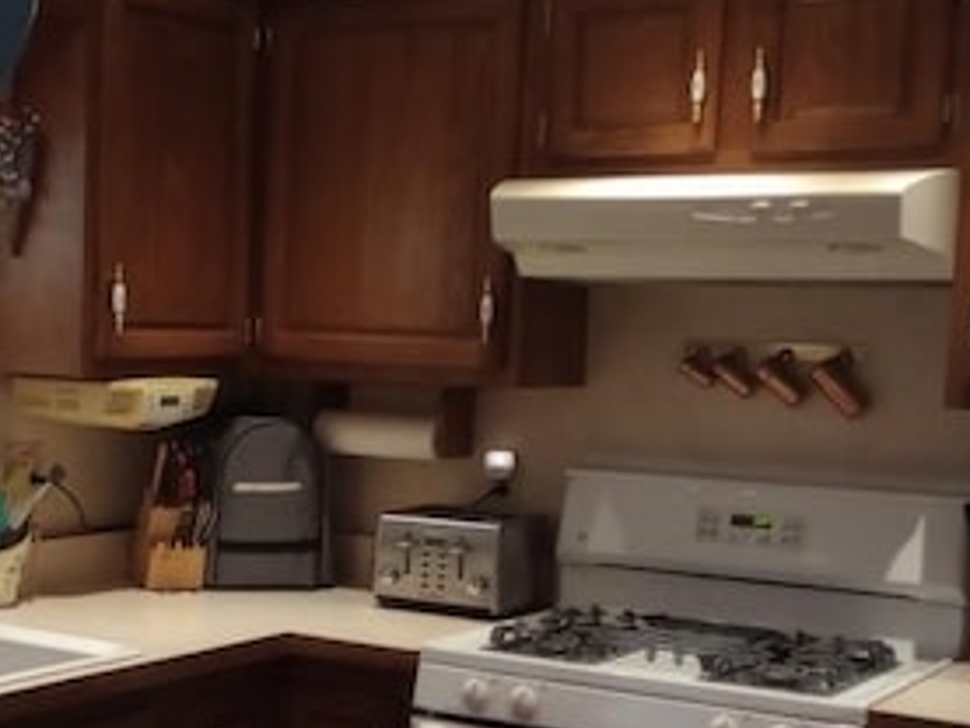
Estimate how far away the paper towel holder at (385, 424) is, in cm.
389.3
